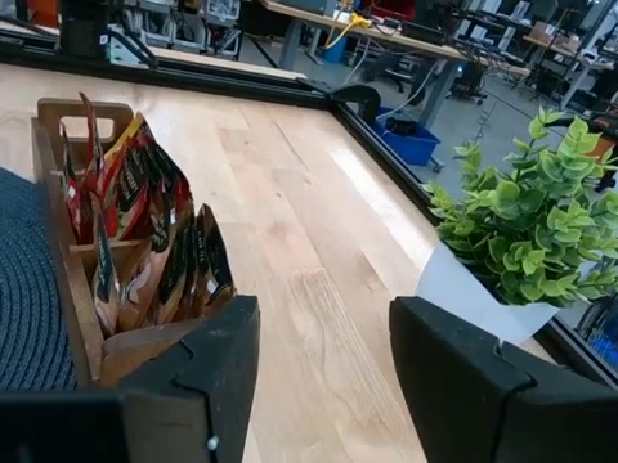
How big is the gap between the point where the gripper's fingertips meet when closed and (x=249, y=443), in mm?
138

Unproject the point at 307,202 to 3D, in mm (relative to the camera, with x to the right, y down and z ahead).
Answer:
(-3, -29, 420)

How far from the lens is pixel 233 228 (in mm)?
350

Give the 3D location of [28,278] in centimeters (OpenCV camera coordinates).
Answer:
(-17.4, 2.9, 24.4)

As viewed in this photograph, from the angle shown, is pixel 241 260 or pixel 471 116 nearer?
pixel 241 260

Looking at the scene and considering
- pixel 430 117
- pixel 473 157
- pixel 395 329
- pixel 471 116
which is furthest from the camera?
pixel 471 116

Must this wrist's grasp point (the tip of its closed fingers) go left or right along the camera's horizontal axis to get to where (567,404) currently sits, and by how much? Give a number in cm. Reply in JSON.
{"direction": "right", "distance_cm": 2.6}

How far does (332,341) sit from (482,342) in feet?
0.702

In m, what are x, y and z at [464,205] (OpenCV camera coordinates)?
(0.096, -0.016, 0.262)

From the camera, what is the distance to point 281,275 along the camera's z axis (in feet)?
1.051

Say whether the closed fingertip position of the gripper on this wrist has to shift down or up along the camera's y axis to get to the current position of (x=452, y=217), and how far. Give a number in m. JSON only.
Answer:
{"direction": "up", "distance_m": 0.028}

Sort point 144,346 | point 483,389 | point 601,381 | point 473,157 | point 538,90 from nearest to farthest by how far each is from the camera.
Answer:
point 483,389, point 144,346, point 473,157, point 601,381, point 538,90

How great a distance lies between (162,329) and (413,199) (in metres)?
0.377

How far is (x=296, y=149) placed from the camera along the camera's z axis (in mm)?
516

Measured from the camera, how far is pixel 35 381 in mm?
198

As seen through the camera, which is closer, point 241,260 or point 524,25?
point 241,260

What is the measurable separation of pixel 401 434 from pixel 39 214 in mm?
287

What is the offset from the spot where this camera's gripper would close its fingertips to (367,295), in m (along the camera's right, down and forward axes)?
(0.042, 0.032, 0.222)

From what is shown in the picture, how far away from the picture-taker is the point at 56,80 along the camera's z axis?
0.479 metres

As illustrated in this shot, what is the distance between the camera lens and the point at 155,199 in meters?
0.212

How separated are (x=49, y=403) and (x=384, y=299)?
31.6 centimetres

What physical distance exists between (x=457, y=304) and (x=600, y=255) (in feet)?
0.278

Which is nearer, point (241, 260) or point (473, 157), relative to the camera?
point (473, 157)

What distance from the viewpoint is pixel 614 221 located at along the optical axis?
0.225m

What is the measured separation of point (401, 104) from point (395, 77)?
0.500 metres

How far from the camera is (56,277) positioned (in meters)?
0.251

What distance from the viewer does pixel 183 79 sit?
561 millimetres
